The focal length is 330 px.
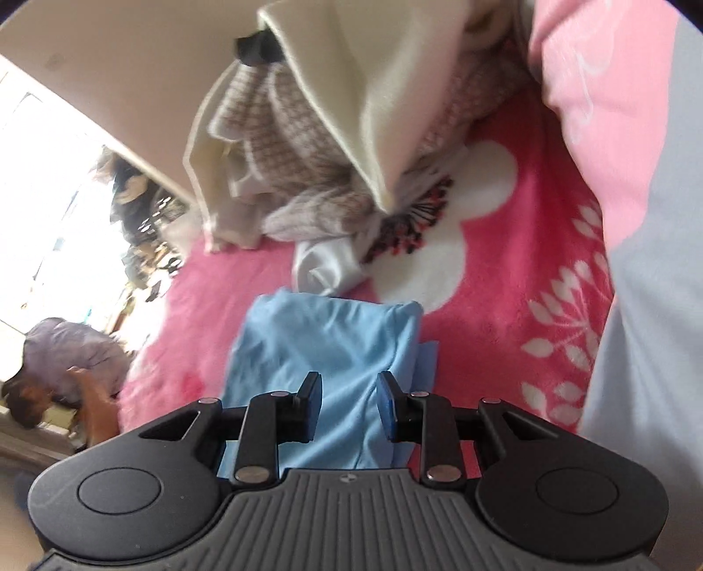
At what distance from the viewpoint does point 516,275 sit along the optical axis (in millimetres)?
213

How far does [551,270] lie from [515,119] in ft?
0.579

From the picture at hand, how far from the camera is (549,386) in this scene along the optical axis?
16.9cm

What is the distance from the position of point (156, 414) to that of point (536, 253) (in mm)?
558

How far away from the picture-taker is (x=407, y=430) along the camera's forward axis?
3.70 inches

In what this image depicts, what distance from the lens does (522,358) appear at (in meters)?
0.188

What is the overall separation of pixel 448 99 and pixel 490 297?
16.5 centimetres

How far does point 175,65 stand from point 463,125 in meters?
1.530

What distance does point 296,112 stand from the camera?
26.3 cm

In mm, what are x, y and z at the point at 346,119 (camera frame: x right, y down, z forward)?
(-3, -144, 230)

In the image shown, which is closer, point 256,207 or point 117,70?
point 256,207

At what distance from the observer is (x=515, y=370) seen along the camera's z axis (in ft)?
0.619

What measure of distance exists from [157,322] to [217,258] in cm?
21.4

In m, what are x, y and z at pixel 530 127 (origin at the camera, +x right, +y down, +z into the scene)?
(0.171, -0.166, 0.246)

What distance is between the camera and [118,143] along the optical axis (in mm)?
1091

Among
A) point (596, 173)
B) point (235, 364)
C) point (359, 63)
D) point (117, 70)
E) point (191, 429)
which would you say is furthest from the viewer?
point (117, 70)

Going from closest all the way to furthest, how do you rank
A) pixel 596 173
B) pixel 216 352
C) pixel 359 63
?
pixel 596 173 < pixel 359 63 < pixel 216 352

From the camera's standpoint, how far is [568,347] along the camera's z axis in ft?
0.562

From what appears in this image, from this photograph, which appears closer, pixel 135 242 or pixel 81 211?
pixel 135 242

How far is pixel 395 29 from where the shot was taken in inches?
7.10

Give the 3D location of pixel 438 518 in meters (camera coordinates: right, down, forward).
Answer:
(0.015, 0.036, 0.045)

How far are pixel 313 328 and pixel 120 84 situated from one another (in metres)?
1.582

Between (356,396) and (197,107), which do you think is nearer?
(356,396)
